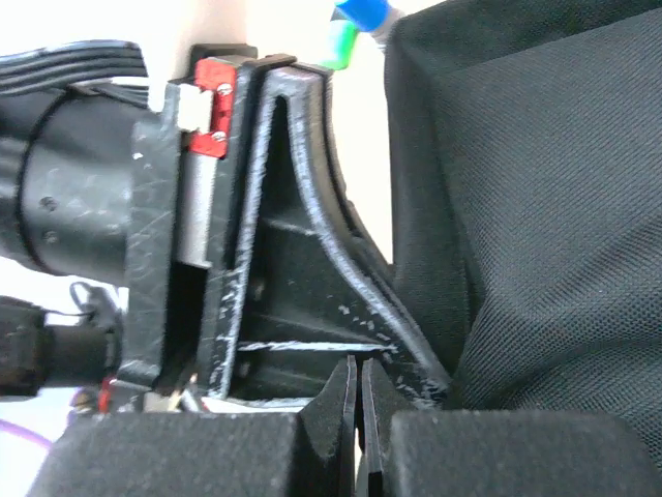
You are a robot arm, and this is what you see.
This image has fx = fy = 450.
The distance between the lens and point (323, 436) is 78 mm.
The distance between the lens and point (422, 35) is 205 mm.
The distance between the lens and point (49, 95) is 129 mm.
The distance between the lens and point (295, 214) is 125 mm.
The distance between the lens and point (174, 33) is 100 mm.
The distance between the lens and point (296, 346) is 141 mm.
